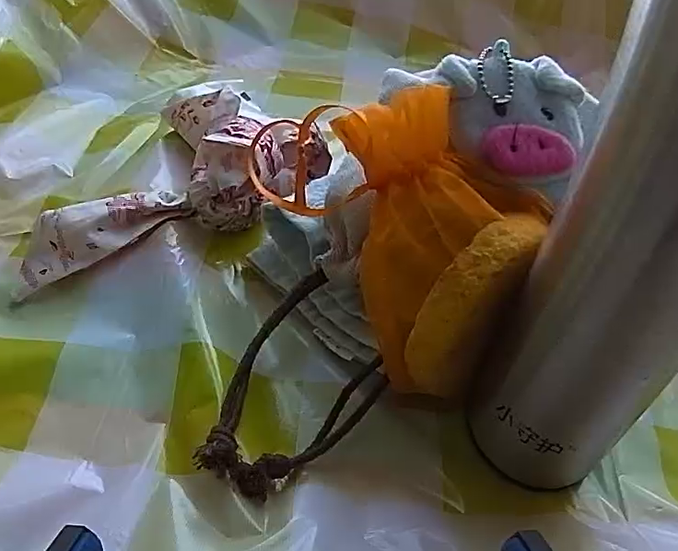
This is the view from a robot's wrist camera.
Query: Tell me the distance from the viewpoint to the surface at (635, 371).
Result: 15.5 centimeters.
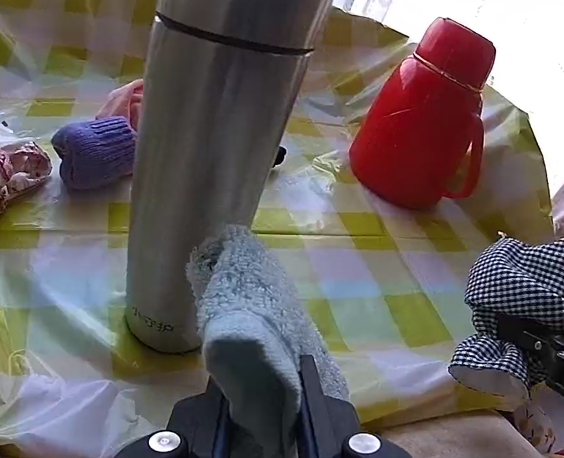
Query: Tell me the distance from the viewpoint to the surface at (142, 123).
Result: 15.2 centimeters.
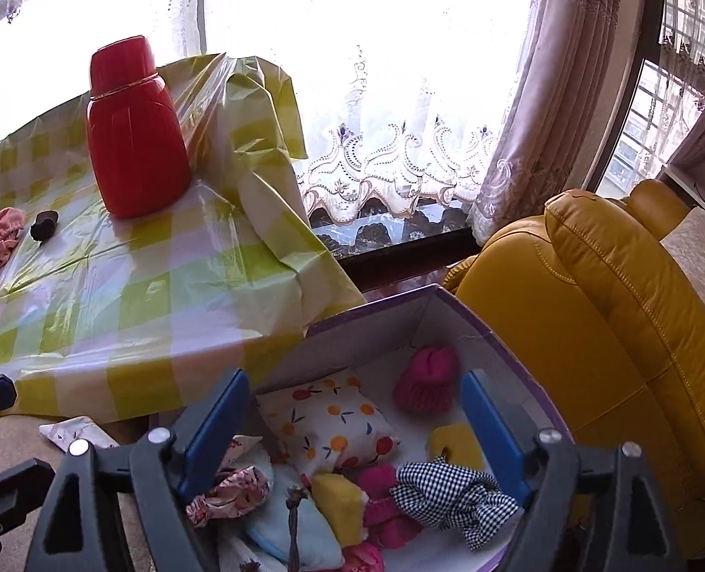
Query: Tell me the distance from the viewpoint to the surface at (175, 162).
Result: 33.0 centimeters.
